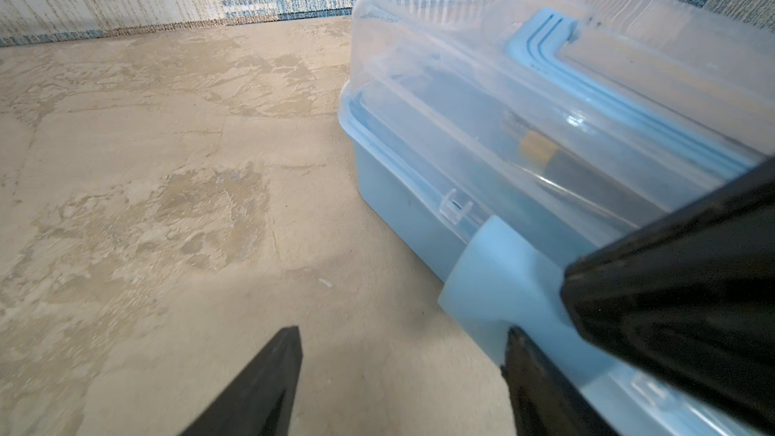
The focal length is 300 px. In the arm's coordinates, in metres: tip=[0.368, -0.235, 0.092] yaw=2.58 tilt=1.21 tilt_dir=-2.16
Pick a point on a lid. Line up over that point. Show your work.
Lid: pixel (559, 101)
Where the gripper would land: (389, 391)
Offset right in the image ≈ 0.047 m
Offset up in the image ≈ 0.051 m
Image right, in the arm's axes = (cos(yaw), sin(yaw)) = (cos(2.58), sin(2.58)) = (-0.846, 0.533)
Image up, in the arm's axes = (-sin(yaw), cos(yaw)) = (-0.533, -0.846)
Move = offset right × image right + offset up × image up = 0.047 × (-0.846, 0.533) + 0.051 × (-0.533, -0.846) = (-0.067, -0.018) m
Target = tip + move = (0.368, -0.235) + (-0.067, -0.018) = (0.301, -0.253) m
Length of the move = √((-0.067)² + (-0.018)²) = 0.069 m
Lined up before the move (within 0.02 m)? 0.069 ≥ 0.02, so no
